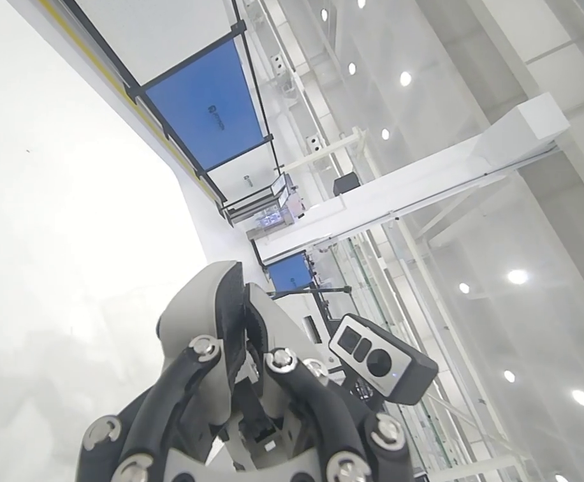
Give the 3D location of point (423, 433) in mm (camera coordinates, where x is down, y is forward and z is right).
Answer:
(3158, 4791, 2166)

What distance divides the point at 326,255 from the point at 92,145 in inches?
186.69

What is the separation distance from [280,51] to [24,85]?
5.216 metres

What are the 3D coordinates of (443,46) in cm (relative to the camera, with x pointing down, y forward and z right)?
(-187.5, 335.4, 144.3)

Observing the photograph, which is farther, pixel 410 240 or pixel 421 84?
pixel 410 240

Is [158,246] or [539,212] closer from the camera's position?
[158,246]

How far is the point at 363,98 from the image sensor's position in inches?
184.97

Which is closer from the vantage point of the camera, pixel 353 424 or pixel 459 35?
pixel 353 424

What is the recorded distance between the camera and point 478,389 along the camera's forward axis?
168.65 inches

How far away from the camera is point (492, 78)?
118.52 inches

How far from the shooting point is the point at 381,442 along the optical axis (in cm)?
6.6

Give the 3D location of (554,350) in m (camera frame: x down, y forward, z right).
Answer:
(1.076, 3.097, 2.556)

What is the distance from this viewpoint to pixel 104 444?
5.7cm

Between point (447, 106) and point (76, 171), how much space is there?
3.874 meters

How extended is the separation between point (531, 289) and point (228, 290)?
3967 mm

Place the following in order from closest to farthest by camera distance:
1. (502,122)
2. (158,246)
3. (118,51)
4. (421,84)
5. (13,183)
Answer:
(13,183)
(158,246)
(118,51)
(502,122)
(421,84)

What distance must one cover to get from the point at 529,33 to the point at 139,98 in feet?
9.684

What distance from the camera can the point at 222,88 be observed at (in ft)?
8.050

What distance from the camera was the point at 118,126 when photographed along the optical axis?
1.507 feet

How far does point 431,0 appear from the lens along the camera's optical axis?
332.7cm

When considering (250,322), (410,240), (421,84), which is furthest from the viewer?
(410,240)

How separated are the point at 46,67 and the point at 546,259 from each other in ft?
12.239

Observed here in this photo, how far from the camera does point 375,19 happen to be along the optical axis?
13.325ft
